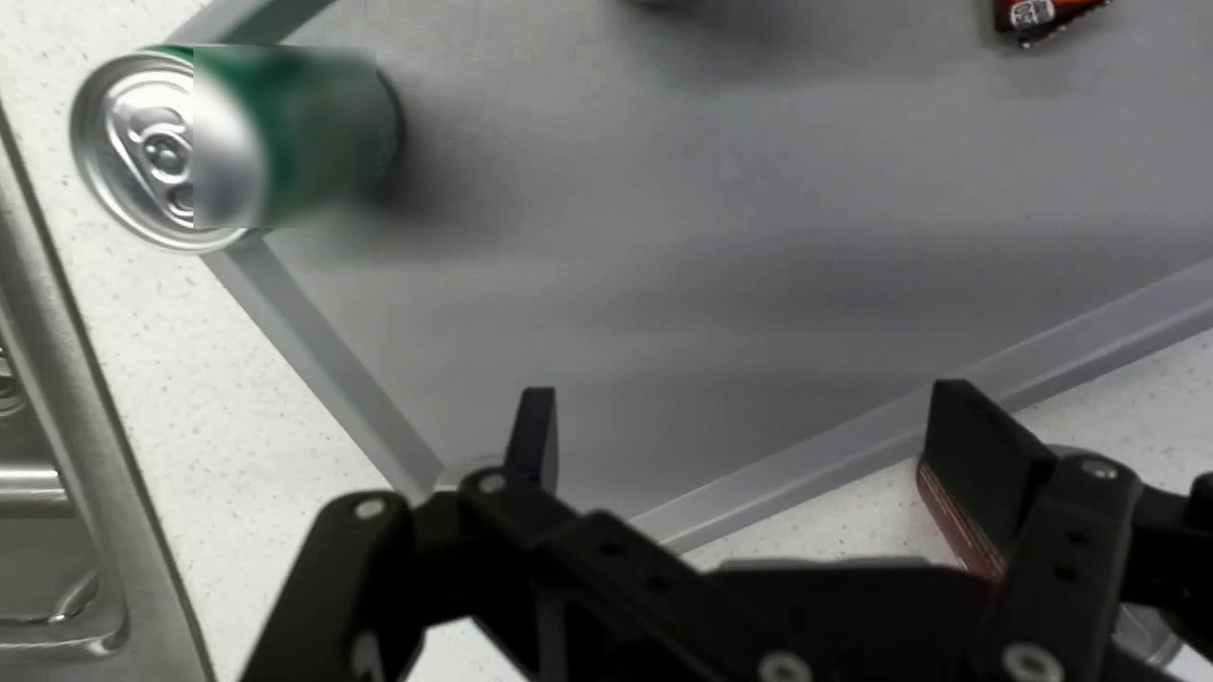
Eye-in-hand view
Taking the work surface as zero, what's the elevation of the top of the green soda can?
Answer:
0.108 m.
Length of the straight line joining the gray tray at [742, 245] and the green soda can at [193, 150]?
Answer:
0.198 m.
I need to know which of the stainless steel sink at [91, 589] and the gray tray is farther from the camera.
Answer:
The stainless steel sink.
